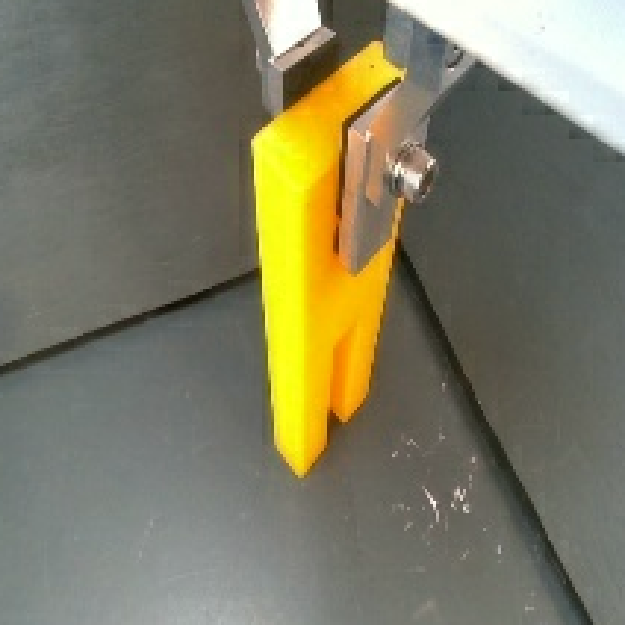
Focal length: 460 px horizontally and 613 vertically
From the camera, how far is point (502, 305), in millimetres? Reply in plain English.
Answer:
About 245 mm.
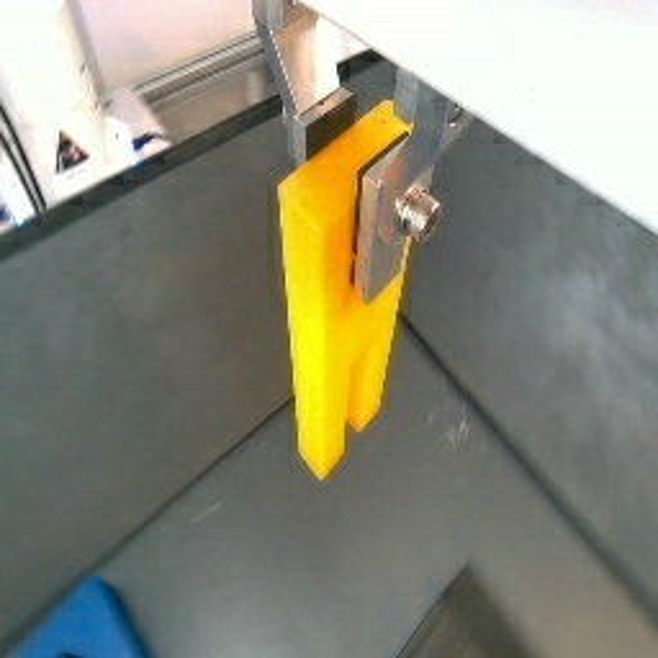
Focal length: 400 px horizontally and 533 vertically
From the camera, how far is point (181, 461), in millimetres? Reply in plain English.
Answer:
About 389 mm.
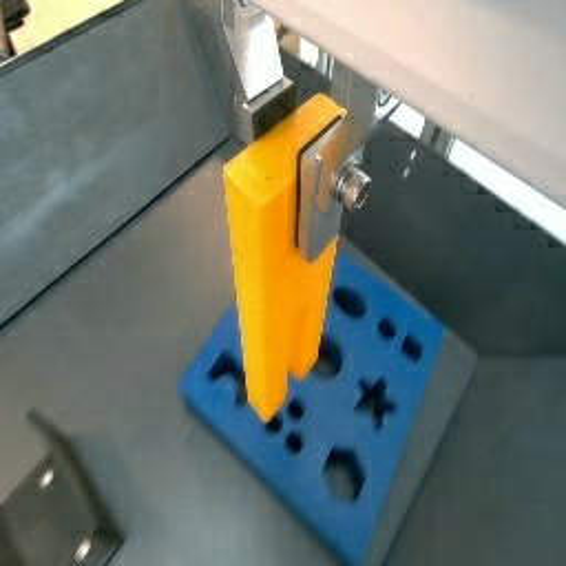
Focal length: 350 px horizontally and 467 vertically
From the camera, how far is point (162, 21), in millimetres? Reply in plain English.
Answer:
About 549 mm.
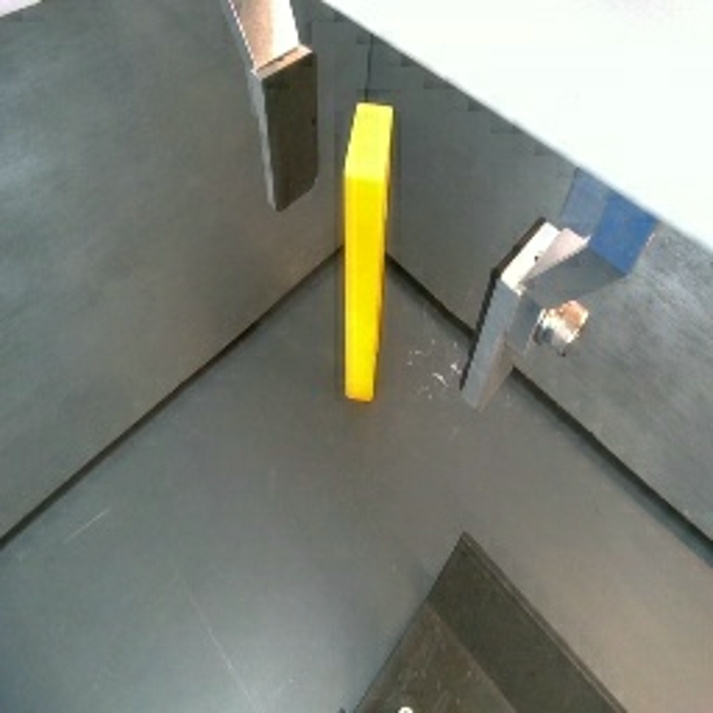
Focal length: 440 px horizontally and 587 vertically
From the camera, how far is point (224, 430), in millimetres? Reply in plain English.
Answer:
About 322 mm.
